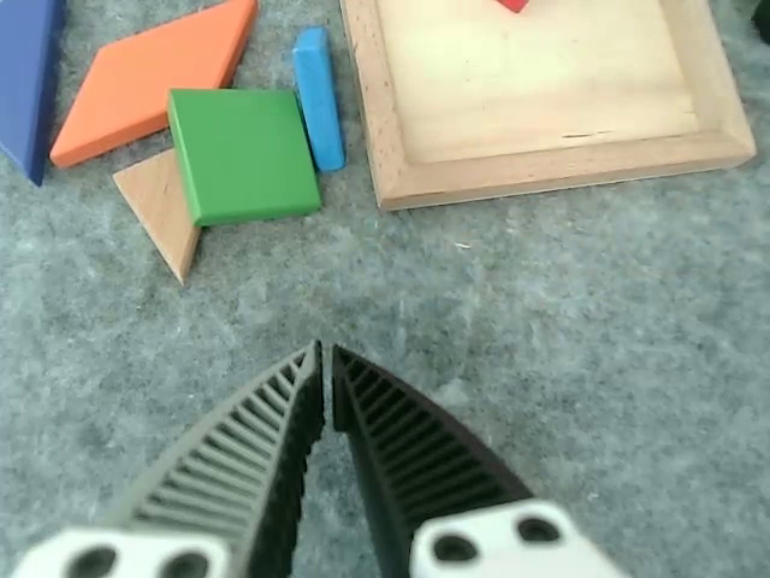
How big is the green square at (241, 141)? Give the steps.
Actual size ≈ 3.7 cm
Endpoints: (235, 90), (252, 218)
Size in the image = √((252 - 235)² + (218 - 90)²) = 129 px
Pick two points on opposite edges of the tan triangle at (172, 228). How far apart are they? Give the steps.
Actual size ≈ 3.2 cm
Endpoints: (143, 162), (189, 265)
Size in the image = √((189 - 143)² + (265 - 162)²) = 113 px
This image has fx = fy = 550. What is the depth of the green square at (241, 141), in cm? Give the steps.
Distance = focal length × actual size / size in the image = 550 × 3.7 / 129 = 15.8 cm
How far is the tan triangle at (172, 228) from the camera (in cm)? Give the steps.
Distance = focal length × actual size / size in the image = 550 × 3.2 / 113 = 15.6 cm
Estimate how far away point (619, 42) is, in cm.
18.0
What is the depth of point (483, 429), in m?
0.156
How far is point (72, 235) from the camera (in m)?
0.152
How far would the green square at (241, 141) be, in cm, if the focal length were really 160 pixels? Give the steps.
Distance = focal length × actual size / size in the image = 160 × 3.7 / 129 = 4.6 cm
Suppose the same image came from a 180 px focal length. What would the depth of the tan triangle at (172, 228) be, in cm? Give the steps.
Distance = focal length × actual size / size in the image = 180 × 3.2 / 113 = 5.1 cm
